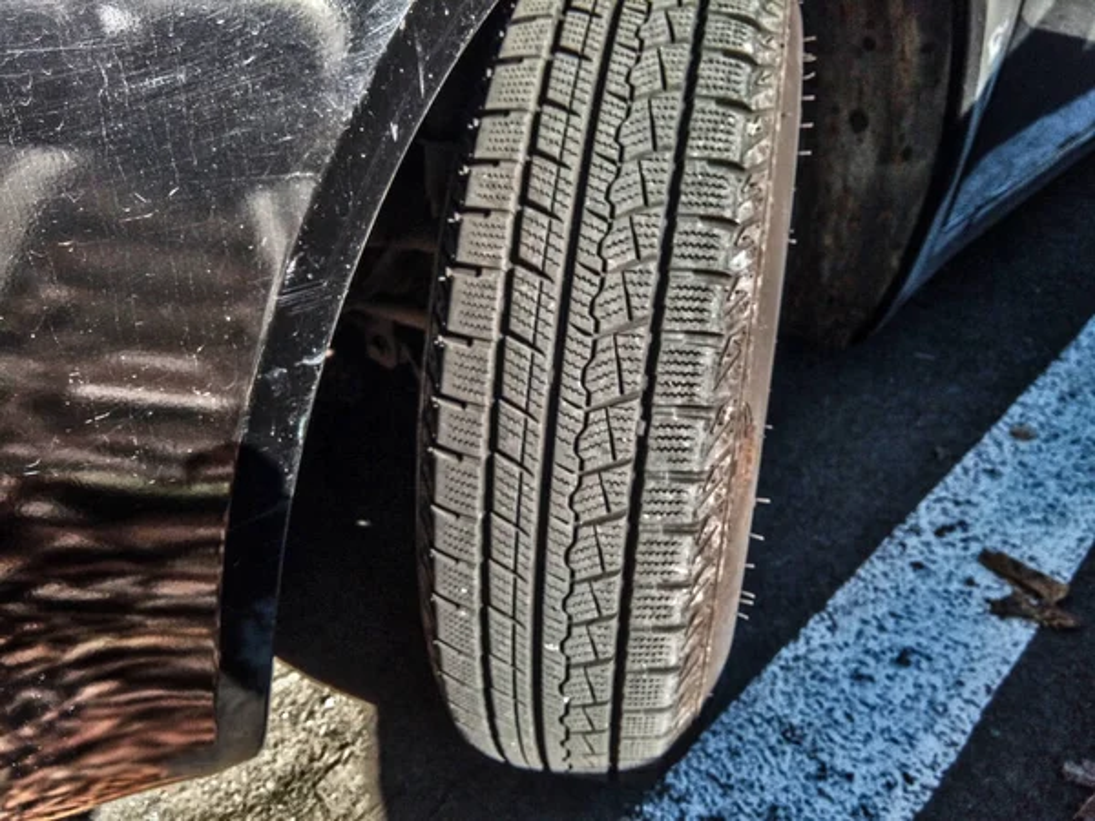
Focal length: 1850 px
- the debris on pavement @ (1028, 593) camera depth: 1.3 metres.
- nearest pick (the tread block @ (475, 303), the small leaf on asphalt @ (1033, 612)): The tread block.
